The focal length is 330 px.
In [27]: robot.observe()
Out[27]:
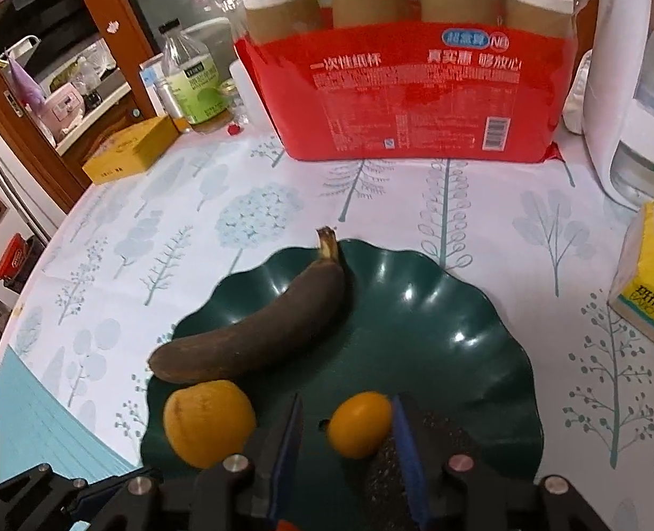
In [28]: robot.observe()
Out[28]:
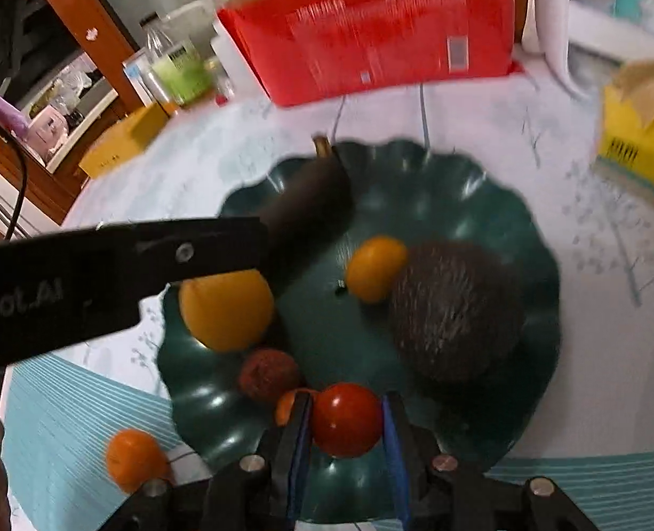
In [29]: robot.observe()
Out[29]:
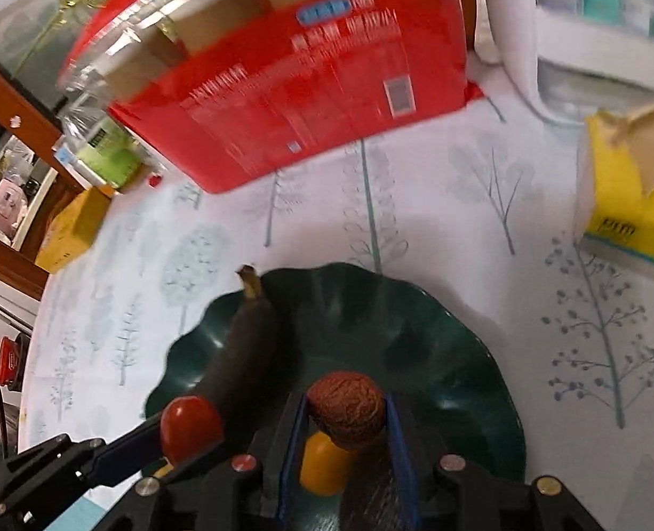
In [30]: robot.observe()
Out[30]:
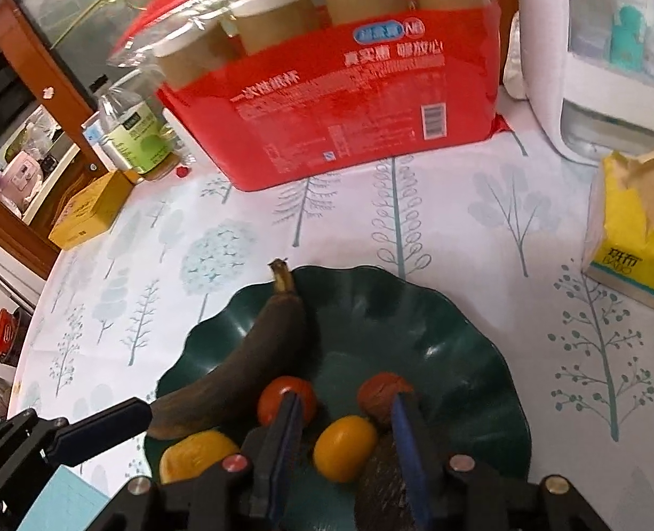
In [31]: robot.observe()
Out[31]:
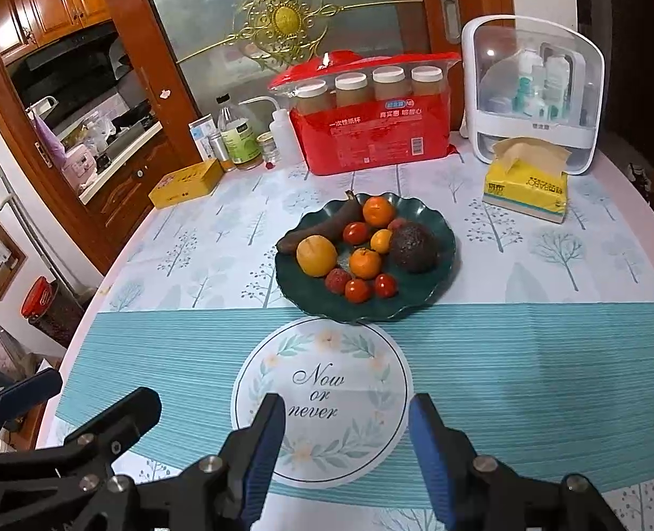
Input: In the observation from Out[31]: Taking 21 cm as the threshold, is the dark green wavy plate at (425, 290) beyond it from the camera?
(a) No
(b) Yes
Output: b
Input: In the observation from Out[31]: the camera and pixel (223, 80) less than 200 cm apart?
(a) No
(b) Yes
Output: b
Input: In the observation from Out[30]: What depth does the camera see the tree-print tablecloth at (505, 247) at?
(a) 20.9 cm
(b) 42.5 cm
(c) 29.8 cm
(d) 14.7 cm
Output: a
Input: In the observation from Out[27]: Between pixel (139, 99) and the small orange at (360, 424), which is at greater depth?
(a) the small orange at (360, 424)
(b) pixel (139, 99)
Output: b
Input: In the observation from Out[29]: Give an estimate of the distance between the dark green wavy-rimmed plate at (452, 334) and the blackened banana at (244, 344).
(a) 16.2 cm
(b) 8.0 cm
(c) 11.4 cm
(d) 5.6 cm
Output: c
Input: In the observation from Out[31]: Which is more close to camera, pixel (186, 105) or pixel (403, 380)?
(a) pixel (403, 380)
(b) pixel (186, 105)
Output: a
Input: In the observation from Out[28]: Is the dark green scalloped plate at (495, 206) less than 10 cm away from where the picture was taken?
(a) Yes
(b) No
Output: b
